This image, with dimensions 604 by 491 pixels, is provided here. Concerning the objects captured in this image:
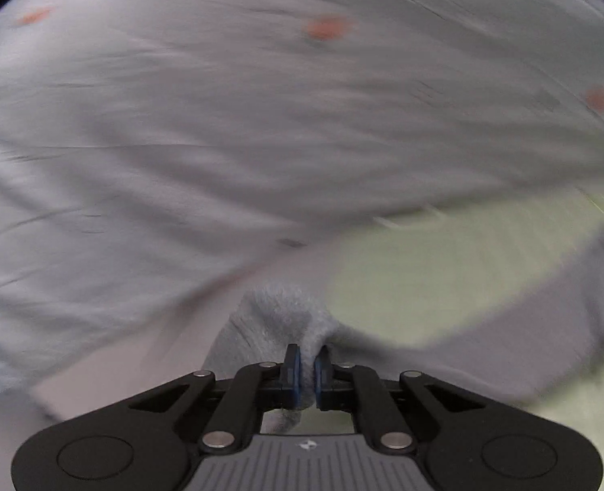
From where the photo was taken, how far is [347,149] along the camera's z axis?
1.297 ft

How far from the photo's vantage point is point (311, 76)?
34.5 centimetres

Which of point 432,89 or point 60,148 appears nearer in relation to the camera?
point 60,148

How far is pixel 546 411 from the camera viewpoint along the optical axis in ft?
0.423

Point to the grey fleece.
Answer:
(275, 314)

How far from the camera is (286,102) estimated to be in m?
0.362

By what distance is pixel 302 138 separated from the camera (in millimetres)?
389

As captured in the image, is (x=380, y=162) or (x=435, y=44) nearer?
(x=435, y=44)

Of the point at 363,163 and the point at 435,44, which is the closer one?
the point at 435,44

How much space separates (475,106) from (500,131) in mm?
49

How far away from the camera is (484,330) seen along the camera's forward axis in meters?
0.209

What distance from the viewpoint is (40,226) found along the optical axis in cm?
22.7

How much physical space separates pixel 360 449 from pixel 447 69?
0.404 m

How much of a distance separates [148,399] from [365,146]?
1.252 feet

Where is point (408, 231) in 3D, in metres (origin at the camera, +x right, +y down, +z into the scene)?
(0.123, -0.018, 0.348)

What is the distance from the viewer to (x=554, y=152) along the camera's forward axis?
31.7 cm

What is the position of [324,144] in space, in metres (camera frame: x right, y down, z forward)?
(0.029, -0.133, 0.393)

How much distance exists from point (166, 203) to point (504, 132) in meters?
0.451
